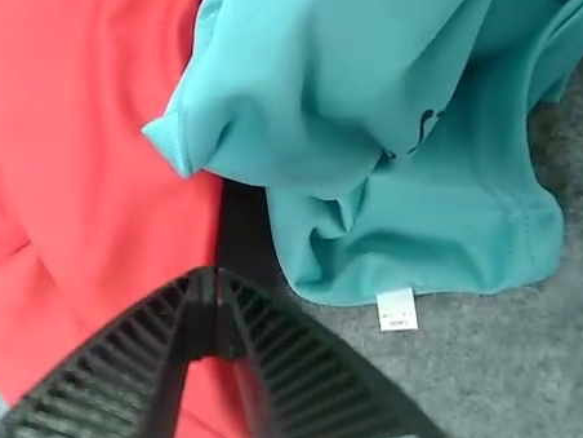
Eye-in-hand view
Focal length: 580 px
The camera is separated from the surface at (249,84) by 12.1 centimeters.
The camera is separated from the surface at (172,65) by 17.9 centimeters.
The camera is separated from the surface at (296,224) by 20.9 centimeters.
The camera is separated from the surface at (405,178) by 20.9 centimeters.
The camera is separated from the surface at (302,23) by 11.8 centimeters.
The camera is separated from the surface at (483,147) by 18.0 centimeters.
